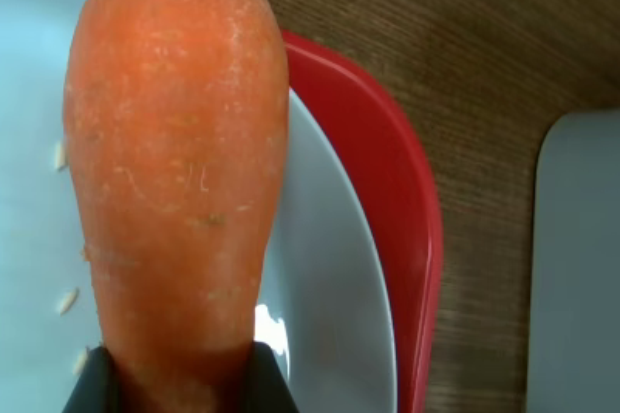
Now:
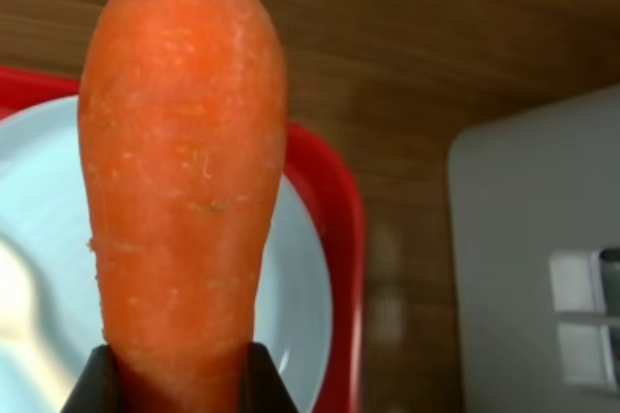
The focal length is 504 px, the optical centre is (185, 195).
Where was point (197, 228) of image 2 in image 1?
moved
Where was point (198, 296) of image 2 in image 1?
moved
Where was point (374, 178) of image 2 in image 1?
[446, 177]
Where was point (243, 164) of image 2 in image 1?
moved
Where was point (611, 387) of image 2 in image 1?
out of view
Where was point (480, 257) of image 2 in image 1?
[585, 323]
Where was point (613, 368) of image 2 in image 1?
out of view
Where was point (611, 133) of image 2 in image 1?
out of view
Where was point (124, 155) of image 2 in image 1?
moved
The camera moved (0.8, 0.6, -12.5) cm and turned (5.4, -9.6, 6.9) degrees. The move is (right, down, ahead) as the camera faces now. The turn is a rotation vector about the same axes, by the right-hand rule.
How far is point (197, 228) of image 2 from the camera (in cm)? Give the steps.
In image 1: it moved, so can't triangulate
Estimated depth ≈ 8.0 cm
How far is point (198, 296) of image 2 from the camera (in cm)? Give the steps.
In image 1: it moved, so can't triangulate
Estimated depth ≈ 8.2 cm
